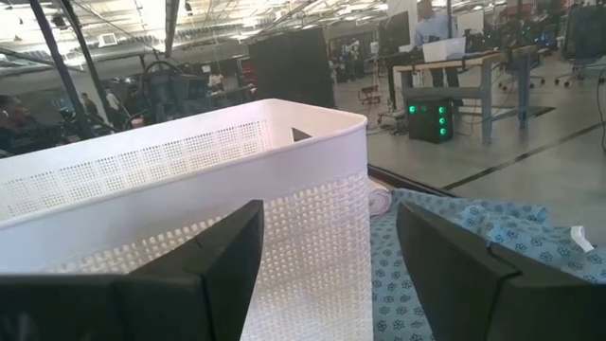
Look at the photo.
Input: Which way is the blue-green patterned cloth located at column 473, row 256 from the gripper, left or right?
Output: right
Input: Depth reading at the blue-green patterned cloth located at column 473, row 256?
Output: 2.6 in
